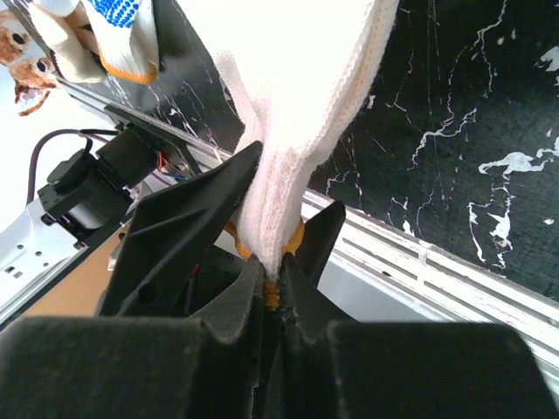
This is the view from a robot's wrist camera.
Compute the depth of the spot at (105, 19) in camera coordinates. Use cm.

It's 22.2cm away.

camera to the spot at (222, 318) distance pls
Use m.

The camera is 0.077m from the spot at (222, 318).

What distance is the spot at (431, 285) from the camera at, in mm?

Somewhere near 236mm.

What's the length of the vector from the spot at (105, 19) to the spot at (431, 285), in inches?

Looks like 11.1in.

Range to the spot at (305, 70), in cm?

Maybe 10.7cm.

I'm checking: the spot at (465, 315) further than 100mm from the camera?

yes

